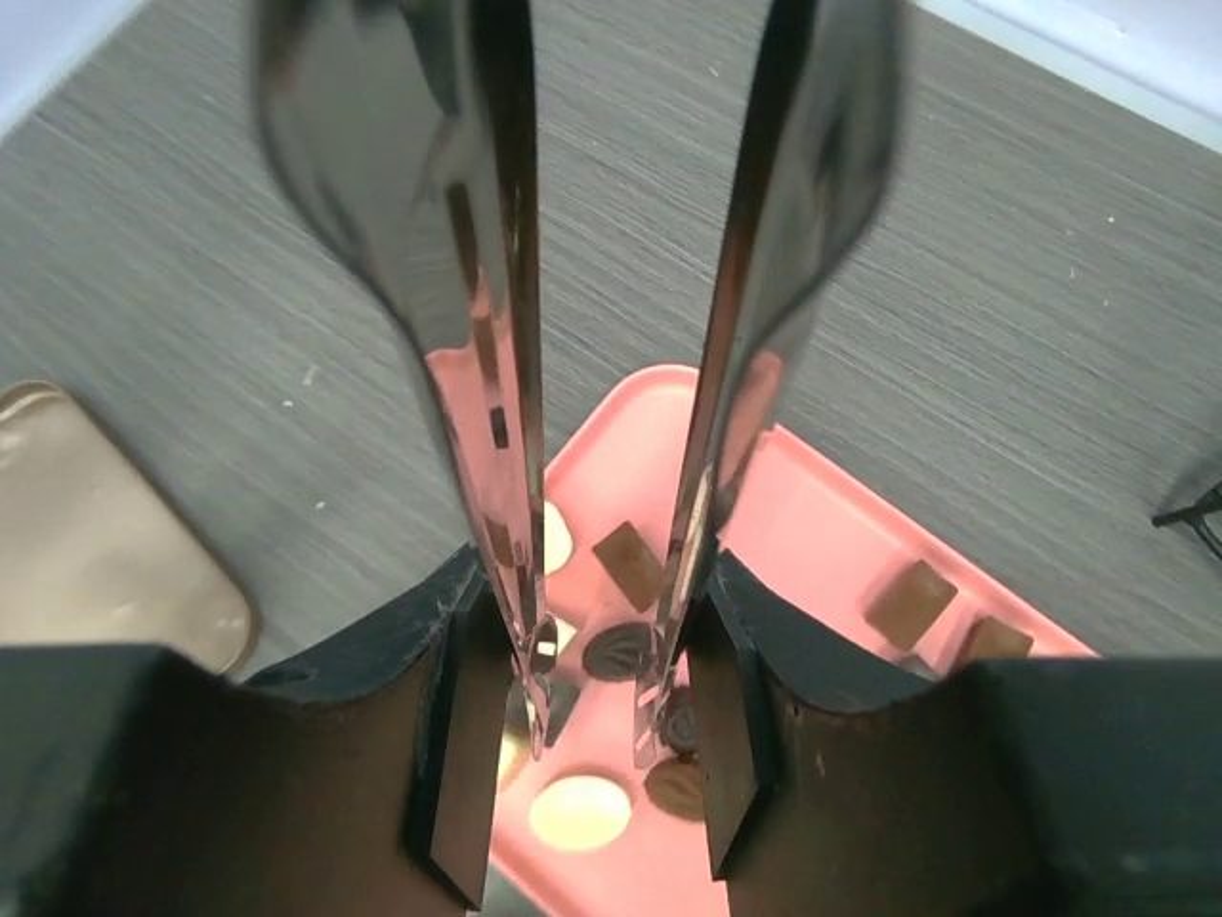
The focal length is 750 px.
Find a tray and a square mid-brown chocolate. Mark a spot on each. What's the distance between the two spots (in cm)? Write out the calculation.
Tray: at (812, 533), depth ~ 33.7 cm
Square mid-brown chocolate: at (905, 610), depth ~ 31.7 cm
Difference across the image ~ 4.7 cm
Depth difference = 33.7 - 31.7 = 2.0 cm
Straight-line distance = sqrt(difference across the image**2 + depth difference**2) = sqrt(4.7**2 + 2.0**2) = 5.1 cm
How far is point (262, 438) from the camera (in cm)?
36.2
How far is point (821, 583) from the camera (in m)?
0.331
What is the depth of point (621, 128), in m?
0.403
